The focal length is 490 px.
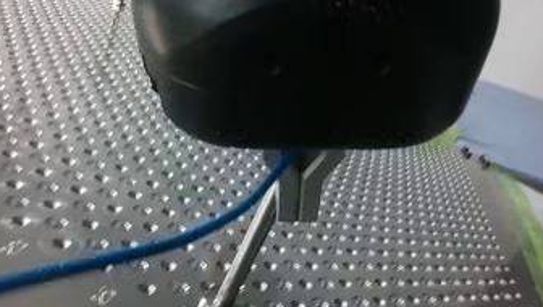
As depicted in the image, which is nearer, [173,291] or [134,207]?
[173,291]

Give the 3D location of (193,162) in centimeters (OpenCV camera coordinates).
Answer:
(-5.1, 0.6, 32.1)

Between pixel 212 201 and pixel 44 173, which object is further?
pixel 212 201

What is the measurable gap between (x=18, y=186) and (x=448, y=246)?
0.297 meters

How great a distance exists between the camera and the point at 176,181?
289 mm

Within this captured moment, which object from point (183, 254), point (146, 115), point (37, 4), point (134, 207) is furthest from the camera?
point (37, 4)

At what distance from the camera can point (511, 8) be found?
49.22 inches

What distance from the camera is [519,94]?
1.202m

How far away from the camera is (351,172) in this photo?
1.451ft

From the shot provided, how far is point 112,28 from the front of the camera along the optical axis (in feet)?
1.830

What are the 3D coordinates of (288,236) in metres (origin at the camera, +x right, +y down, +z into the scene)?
(0.010, 0.049, 0.286)

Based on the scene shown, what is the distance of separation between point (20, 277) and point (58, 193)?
6.3 cm

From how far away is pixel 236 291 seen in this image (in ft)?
0.638

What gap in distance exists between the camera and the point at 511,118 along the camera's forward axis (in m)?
1.006

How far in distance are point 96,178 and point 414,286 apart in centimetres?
19.3

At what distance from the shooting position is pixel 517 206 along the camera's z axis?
0.582m

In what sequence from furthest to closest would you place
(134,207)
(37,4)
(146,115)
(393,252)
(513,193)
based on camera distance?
(513,193) > (37,4) > (146,115) > (393,252) > (134,207)

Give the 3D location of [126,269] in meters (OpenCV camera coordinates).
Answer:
(-0.060, 0.048, 0.200)

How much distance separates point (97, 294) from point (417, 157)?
484 mm

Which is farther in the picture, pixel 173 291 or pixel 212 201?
pixel 212 201

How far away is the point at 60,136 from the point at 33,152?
3.2 cm

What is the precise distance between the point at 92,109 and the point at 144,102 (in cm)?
6.1

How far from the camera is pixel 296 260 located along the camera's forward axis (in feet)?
0.858
